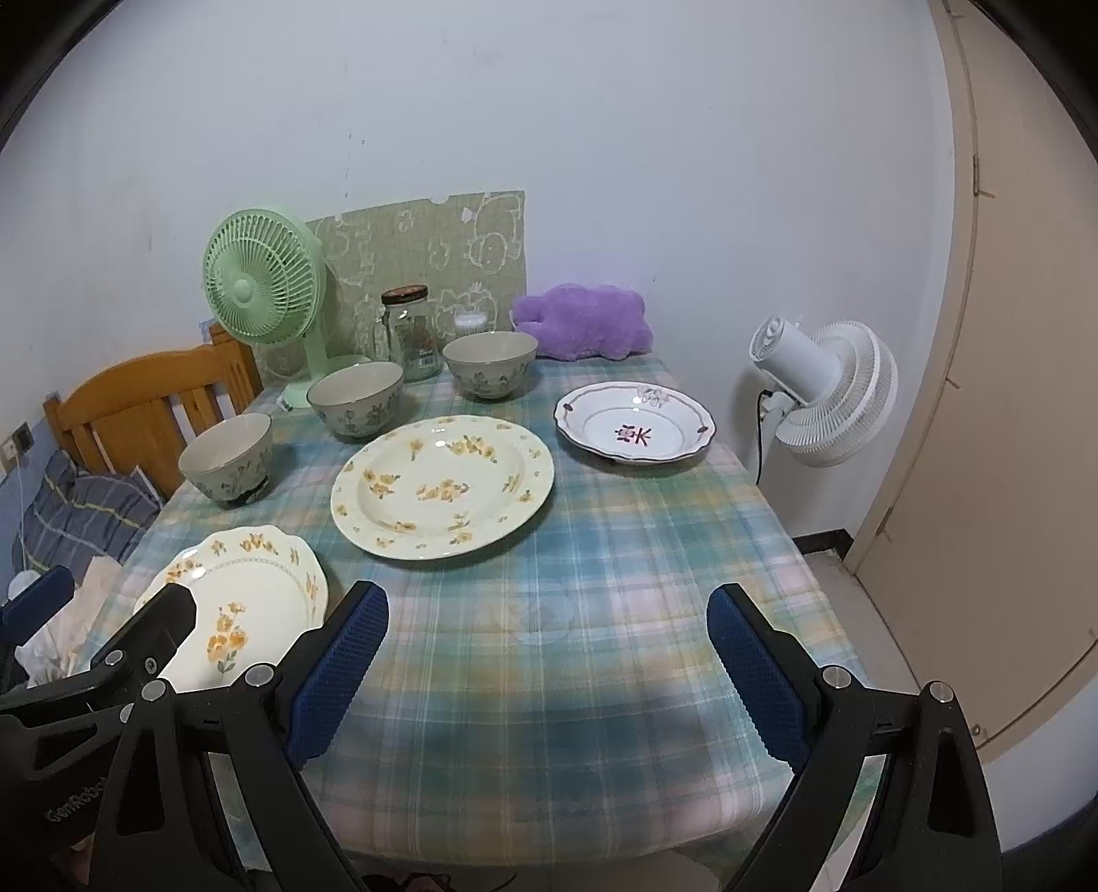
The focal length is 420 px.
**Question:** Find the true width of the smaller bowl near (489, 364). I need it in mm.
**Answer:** I'd estimate 98 millimeters.

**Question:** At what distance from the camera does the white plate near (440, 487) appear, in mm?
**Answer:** Approximately 398 millimeters.

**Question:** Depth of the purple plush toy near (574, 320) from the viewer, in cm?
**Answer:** Depth: 62.8 centimeters.

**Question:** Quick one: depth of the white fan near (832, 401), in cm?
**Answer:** Depth: 58.0 centimeters.

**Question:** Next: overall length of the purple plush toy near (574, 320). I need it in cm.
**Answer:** Around 21.3 centimeters, longest side.

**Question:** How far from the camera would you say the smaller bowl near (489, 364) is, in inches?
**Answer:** 19.0 inches.

